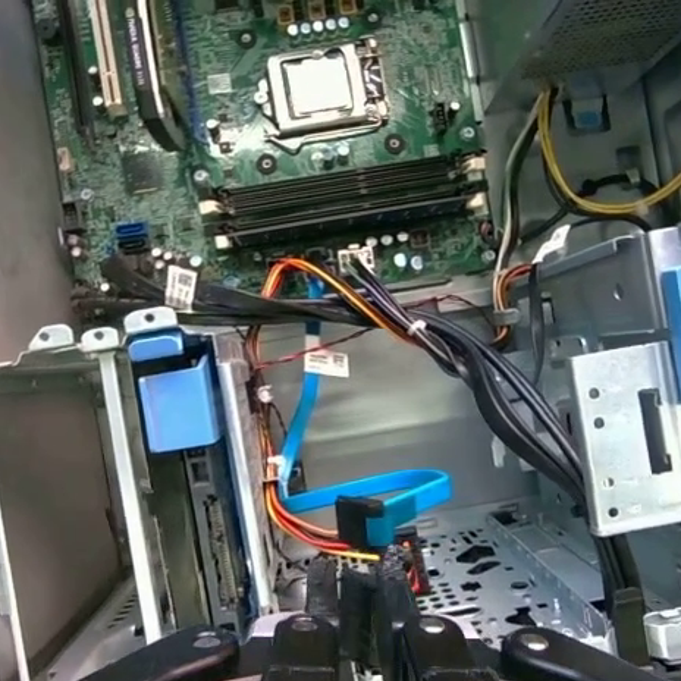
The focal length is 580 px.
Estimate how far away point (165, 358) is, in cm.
19.8
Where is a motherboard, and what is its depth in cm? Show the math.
Pixel: (237, 135)
Opposite edges: (56, 147), (481, 138)
Size in the image = sqrt((481 - 56)^2 + (147 - 138)^2) = 425 px
Real size ≈ 24.5 cm
Depth = focal length * real size / size in the image = 580 * 24.5 / 425 = 33.4 cm
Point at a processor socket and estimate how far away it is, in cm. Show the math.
Pixel: (314, 88)
Opposite edges: (257, 101), (382, 81)
Size in the image = sqrt((382 - 257)^2 + (101 - 81)^2) = 127 px
Real size ≈ 7.3 cm
Depth = focal length * real size / size in the image = 580 * 7.3 / 127 = 33.3 cm
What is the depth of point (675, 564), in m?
0.208
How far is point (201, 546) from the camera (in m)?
0.199
